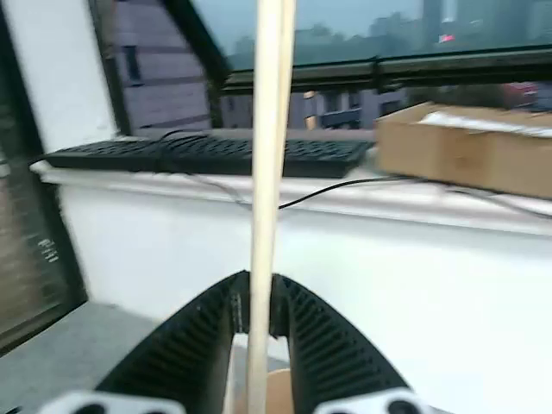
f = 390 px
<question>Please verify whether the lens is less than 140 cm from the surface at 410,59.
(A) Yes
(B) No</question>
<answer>(A) Yes</answer>
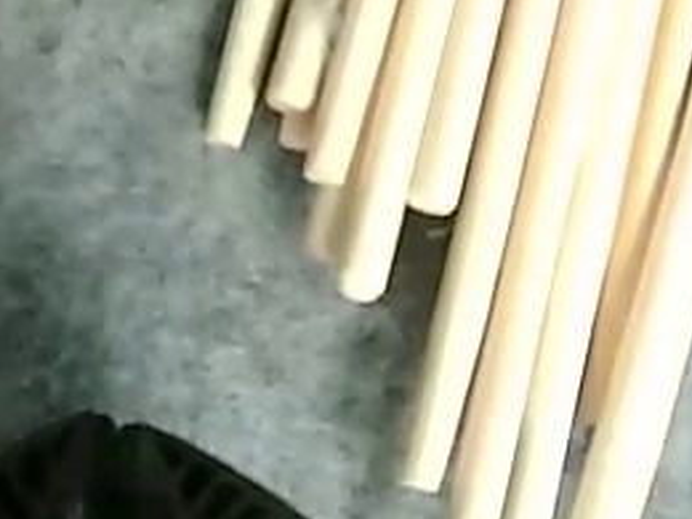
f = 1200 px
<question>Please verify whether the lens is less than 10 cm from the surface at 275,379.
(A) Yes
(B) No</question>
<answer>(B) No</answer>
